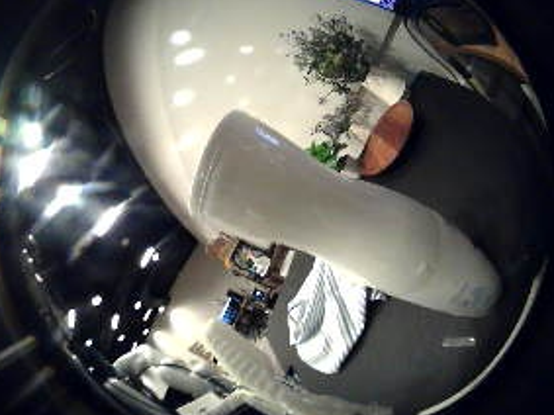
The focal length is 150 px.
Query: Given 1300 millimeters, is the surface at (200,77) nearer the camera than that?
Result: Yes
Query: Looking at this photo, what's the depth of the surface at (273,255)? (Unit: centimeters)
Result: 190.6
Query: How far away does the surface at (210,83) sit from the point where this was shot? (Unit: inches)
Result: 24.7
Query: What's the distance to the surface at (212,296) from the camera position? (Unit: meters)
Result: 5.153
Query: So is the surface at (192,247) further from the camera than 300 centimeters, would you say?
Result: Yes
